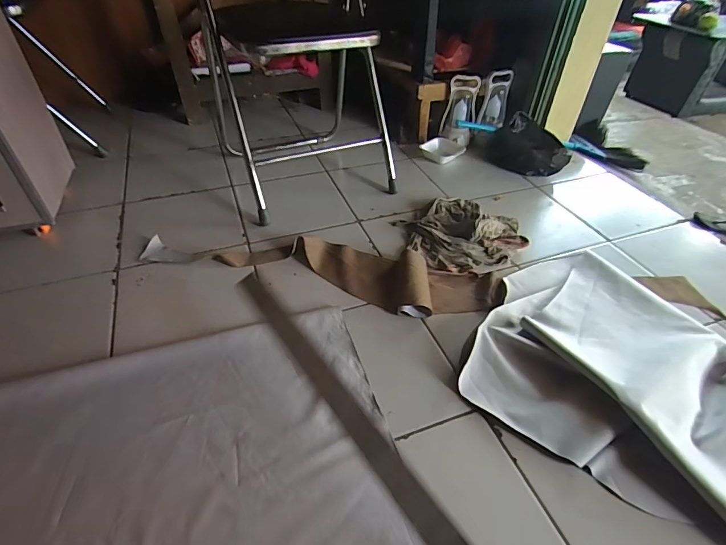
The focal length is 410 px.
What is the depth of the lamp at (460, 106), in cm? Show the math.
Edges: (475, 75), (459, 144)
Real size ≈ 24.8 cm
Size in pixels = sqrt((475 - 459)^2 + (144 - 75)^2) = 71 px
Depth = focal length * real size / size in pixels = 410 * 24.8 / 71 = 143.2 cm
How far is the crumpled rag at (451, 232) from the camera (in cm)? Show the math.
Edges: (391, 223), (518, 230)
Real size ≈ 33.3 cm
Size in pixels = sqrt((518 - 391)^2 + (230 - 223)^2) = 127 px
Depth = focal length * real size / size in pixels = 410 * 33.3 / 127 = 107.5 cm
